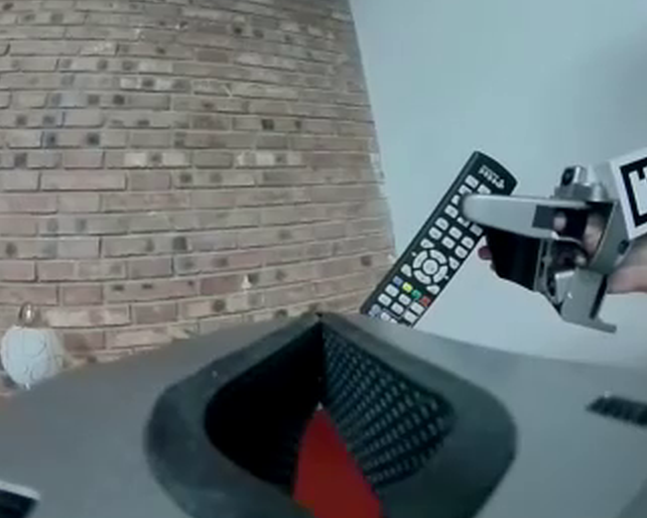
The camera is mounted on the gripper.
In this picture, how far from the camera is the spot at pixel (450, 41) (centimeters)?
73.5

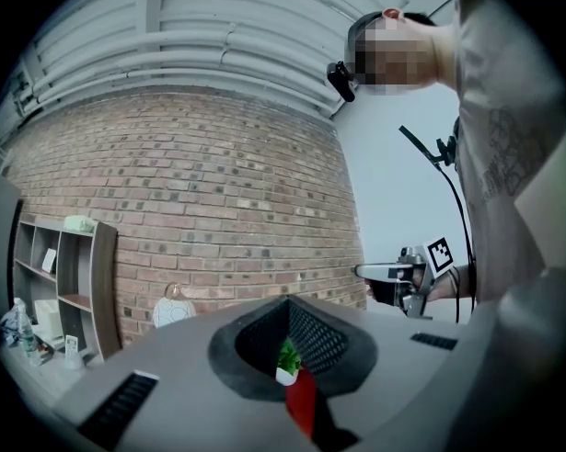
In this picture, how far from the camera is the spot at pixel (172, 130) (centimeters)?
61.2

